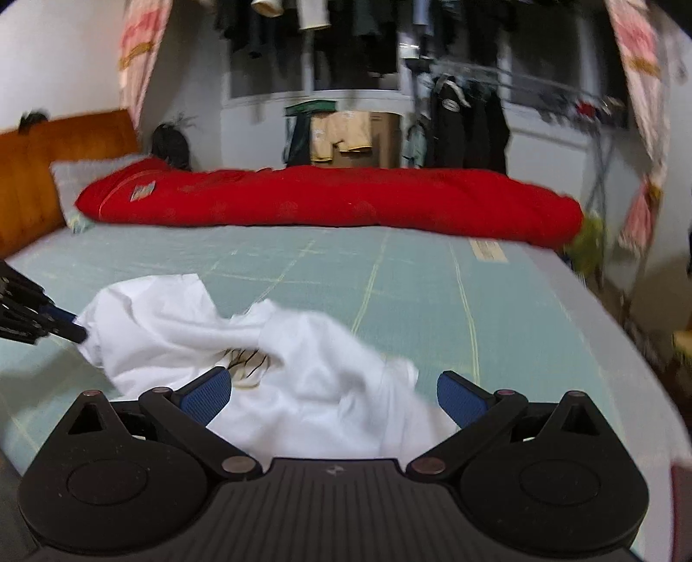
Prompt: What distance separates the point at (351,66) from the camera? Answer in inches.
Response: 82.7

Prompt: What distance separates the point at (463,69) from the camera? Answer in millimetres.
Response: 1725

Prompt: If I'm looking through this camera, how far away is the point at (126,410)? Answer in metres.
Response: 0.077

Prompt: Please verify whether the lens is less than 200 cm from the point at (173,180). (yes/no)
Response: yes

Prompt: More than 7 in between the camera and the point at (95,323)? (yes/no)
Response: yes

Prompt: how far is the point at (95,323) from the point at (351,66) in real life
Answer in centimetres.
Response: 265.2

